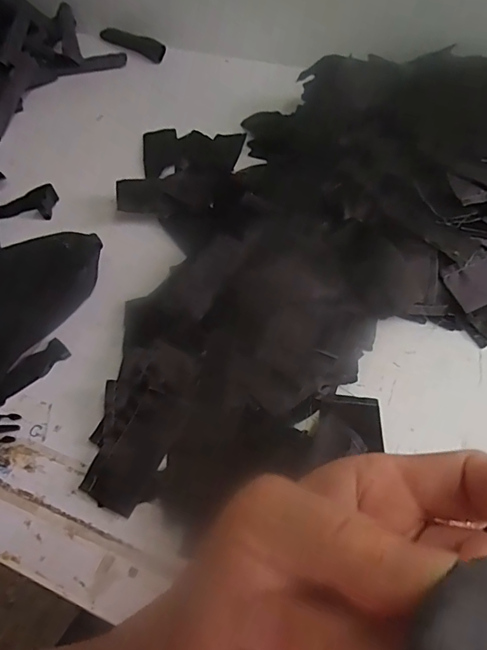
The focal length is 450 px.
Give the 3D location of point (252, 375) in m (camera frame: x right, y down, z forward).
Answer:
(0.009, 0.049, 0.438)

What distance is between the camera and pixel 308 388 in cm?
43.5

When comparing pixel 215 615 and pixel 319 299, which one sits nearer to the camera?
pixel 215 615

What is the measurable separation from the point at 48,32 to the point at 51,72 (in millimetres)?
118

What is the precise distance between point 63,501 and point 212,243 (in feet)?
1.000

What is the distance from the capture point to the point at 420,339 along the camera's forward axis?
48.2cm

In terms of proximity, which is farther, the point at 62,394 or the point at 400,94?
the point at 400,94

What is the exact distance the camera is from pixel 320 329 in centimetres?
45.6

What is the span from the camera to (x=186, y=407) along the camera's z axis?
0.420m

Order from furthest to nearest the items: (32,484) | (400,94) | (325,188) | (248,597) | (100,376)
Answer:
(400,94)
(325,188)
(100,376)
(32,484)
(248,597)

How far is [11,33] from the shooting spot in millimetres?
841

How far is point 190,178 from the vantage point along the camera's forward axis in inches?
24.76

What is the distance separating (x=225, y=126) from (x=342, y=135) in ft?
1.102

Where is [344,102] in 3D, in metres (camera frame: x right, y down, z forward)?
(0.135, -0.296, 0.601)

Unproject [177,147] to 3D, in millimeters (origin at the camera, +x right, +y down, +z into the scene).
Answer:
(-101, -269, 688)

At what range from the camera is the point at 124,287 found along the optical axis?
0.532 meters

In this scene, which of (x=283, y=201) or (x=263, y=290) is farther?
(x=283, y=201)

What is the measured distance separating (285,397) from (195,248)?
0.213 meters

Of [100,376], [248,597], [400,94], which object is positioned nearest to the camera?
[248,597]

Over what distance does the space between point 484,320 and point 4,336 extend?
0.505m

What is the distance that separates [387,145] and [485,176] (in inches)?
4.69

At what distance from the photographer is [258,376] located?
43.7cm

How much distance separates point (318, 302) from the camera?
18.41 inches
